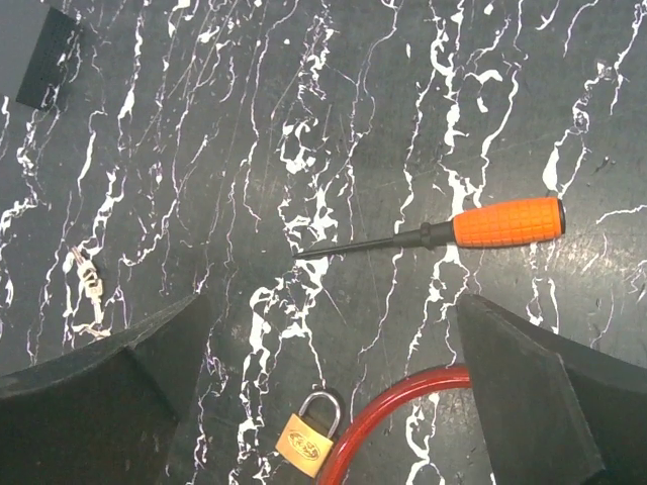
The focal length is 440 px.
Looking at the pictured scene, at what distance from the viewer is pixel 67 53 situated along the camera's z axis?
45.6 centimetres

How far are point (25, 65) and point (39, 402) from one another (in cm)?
49.2

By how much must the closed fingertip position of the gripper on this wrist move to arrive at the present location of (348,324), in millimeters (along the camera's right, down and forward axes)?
(20, 41, 168)

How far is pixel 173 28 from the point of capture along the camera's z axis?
1.328 feet

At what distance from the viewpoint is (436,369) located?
0.937ft

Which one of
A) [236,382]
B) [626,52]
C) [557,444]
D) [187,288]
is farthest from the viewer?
[187,288]

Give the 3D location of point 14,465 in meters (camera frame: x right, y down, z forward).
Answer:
(-0.043, 0.031, 0.062)

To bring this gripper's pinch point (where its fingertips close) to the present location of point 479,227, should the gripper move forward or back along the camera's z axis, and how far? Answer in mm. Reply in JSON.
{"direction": "forward", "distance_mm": 118}

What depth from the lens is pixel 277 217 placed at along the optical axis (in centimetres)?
34.6

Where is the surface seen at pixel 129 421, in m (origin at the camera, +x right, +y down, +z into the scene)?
(-0.041, 0.038, 0.093)

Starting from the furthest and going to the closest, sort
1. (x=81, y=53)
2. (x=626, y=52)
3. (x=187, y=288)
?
(x=81, y=53), (x=187, y=288), (x=626, y=52)

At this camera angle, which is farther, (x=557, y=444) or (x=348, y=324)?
(x=348, y=324)

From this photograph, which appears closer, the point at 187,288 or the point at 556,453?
the point at 556,453

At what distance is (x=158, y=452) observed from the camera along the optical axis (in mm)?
107

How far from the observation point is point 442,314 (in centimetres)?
29.2

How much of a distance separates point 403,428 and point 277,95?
0.885 feet

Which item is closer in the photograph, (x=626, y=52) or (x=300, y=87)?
(x=626, y=52)

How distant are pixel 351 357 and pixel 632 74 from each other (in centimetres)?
25.8

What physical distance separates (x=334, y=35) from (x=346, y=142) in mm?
87

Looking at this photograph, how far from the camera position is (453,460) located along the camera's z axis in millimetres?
282

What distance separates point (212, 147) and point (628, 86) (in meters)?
0.30

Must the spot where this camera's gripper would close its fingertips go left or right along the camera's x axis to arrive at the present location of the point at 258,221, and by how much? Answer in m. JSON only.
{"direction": "left", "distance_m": 0.049}

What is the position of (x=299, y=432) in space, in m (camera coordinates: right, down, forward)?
(-0.017, 0.137, 0.314)

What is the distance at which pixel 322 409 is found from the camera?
1.047 feet

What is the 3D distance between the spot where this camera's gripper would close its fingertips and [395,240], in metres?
0.16

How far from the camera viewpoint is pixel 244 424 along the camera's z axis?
0.34m

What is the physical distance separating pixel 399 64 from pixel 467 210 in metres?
0.12
